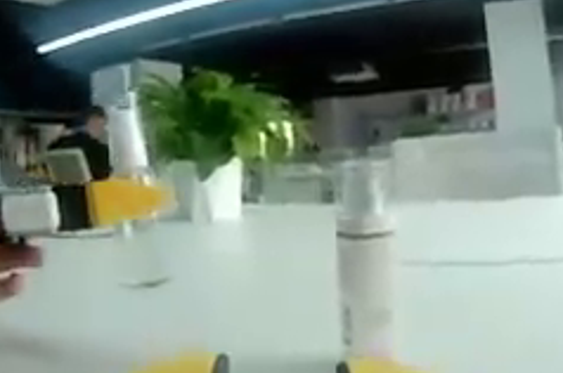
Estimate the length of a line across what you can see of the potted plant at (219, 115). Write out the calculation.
Physical size ≈ 26.0 cm
Edge pixels: (206, 68), (240, 188)
Apparent size = √((240 − 206)² + (188 − 68)²) = 125 px
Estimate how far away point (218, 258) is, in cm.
64.4
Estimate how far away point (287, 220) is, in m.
1.011
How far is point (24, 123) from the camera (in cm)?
477.5
